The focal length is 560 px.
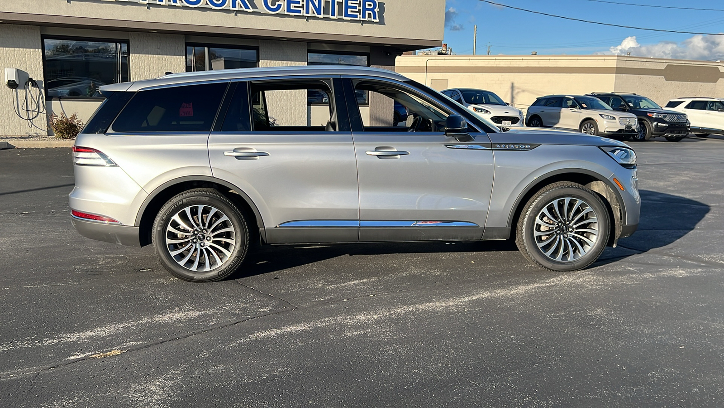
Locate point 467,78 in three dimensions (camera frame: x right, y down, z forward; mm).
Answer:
(8716, -10403, 46719)

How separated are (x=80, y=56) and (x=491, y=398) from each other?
15838 millimetres

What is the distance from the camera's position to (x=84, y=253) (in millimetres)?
5918

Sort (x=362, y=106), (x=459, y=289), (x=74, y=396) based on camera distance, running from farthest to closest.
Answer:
(x=362, y=106) → (x=459, y=289) → (x=74, y=396)

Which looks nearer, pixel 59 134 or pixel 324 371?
pixel 324 371

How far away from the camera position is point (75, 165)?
4949mm

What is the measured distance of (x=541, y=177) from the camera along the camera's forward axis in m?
5.20

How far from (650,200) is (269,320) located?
733cm

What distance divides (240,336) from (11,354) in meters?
1.43

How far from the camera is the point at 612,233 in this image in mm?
5438

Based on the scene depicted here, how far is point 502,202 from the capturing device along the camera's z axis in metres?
5.19

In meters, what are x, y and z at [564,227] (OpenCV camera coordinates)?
(1.91, 0.22, 5.33)

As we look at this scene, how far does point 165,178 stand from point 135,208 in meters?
0.36

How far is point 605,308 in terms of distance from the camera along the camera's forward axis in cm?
446

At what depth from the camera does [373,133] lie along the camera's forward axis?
16.6 ft

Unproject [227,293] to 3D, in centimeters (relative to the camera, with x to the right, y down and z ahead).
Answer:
(-114, 76, 479)

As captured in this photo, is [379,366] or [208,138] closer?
[379,366]

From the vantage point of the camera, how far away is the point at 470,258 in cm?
583

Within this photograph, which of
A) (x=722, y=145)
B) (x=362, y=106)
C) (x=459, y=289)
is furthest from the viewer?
(x=722, y=145)

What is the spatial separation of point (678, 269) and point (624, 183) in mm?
1040

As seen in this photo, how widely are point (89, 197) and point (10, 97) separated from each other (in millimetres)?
12845

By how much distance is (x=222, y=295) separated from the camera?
187 inches
